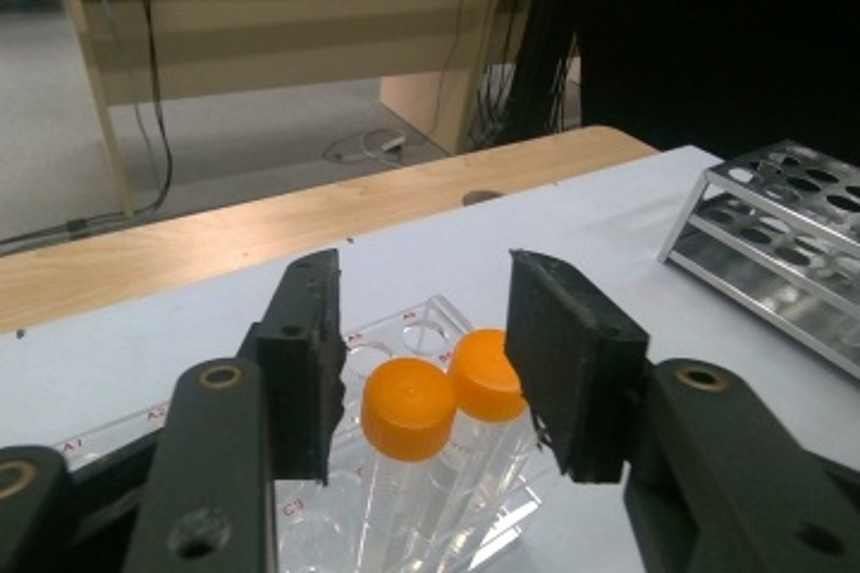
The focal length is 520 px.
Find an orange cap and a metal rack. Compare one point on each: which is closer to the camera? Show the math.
Orange cap: at (409, 407), depth ≈ 11.0 cm
Metal rack: at (813, 208), depth ≈ 29.2 cm
Compare the depths: 11.0 < 29.2
Closer to the camera: orange cap
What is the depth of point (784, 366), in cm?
29.9
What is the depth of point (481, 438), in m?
0.13
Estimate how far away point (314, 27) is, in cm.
140.2
